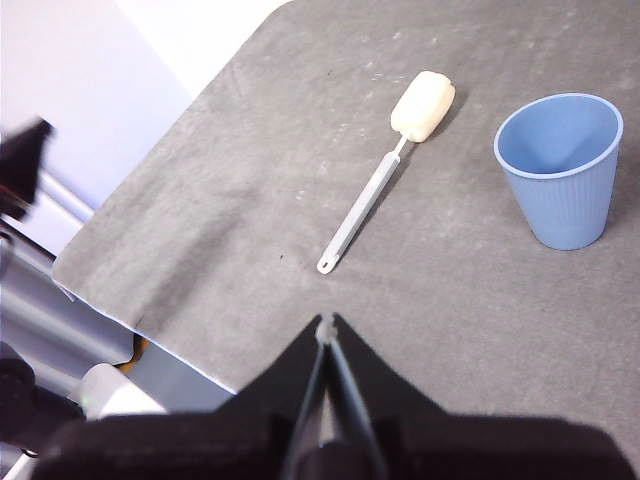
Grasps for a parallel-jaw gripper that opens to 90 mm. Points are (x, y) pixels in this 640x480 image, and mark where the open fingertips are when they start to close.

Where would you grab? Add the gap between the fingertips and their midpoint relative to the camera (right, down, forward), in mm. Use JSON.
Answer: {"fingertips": [[493, 171], [629, 147]], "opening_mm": 90, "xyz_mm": [169, -58, 334]}

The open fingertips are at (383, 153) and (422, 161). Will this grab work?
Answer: Yes

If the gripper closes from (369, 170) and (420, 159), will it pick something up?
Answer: Yes

